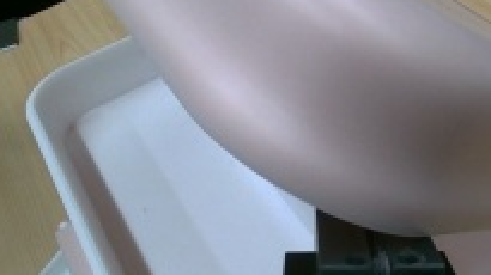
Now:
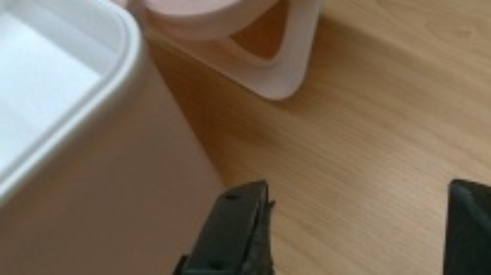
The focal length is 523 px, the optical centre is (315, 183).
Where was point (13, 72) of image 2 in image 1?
hidden
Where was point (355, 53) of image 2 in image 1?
out of view
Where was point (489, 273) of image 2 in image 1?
on the gripper
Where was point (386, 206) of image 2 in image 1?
out of view
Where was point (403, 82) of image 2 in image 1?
out of view
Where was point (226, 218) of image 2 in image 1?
on the gripper
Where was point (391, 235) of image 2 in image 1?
out of view
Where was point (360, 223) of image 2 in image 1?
out of view
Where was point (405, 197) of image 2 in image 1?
out of view
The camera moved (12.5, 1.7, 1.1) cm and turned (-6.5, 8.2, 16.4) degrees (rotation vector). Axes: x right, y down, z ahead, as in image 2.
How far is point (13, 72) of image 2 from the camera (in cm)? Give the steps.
Match in image 1: hidden, so can't triangulate
Depth by eye ≈ 20.9 cm
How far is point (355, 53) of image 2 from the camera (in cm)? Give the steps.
Match in image 1: out of view, so can't triangulate
Depth by eye ≈ 32.7 cm
